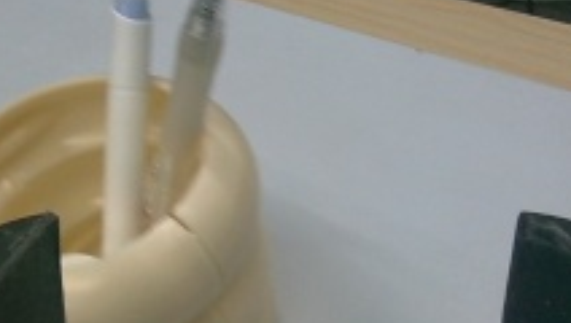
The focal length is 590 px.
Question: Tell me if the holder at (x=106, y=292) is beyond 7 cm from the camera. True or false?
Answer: true

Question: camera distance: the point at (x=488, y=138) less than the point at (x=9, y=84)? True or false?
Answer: true

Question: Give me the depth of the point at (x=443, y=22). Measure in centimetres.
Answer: roughly 41.8 cm

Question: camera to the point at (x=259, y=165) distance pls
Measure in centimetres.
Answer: roughly 29.8 cm

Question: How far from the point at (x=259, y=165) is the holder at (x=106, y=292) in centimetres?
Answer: roughly 17.0 cm

